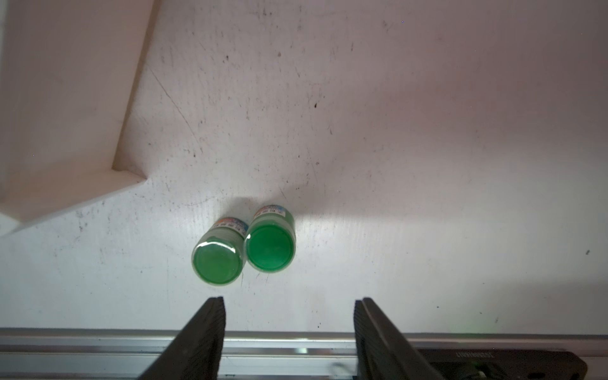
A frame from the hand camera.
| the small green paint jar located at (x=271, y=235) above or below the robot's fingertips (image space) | above |
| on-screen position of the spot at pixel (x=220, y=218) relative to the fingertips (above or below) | above |
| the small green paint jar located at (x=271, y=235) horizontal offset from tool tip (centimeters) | left 1.5 |
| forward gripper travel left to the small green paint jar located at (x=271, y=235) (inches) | 1.8 |
